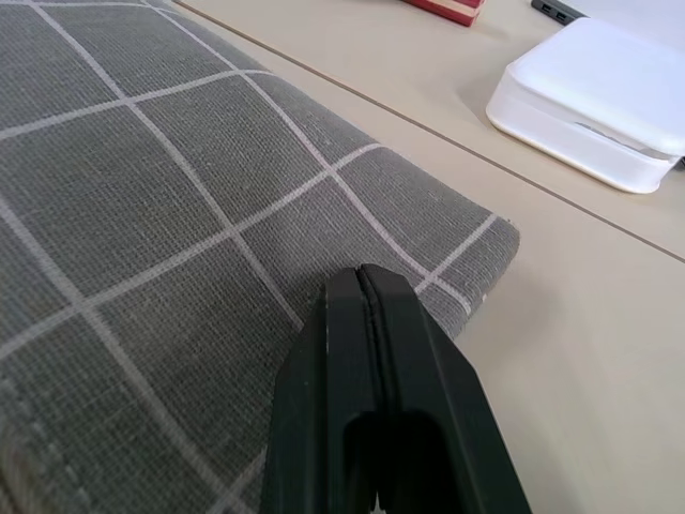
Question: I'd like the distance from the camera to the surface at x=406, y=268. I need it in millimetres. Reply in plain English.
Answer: The distance between the camera and the surface at x=406, y=268 comes out to 106 mm.

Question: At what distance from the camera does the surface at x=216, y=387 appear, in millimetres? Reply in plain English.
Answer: In camera coordinates, the surface at x=216, y=387 has a depth of 75 mm.

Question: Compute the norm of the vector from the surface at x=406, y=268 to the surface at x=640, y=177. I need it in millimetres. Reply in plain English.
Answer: The surface at x=640, y=177 lies at a distance from the surface at x=406, y=268 of about 159 mm.

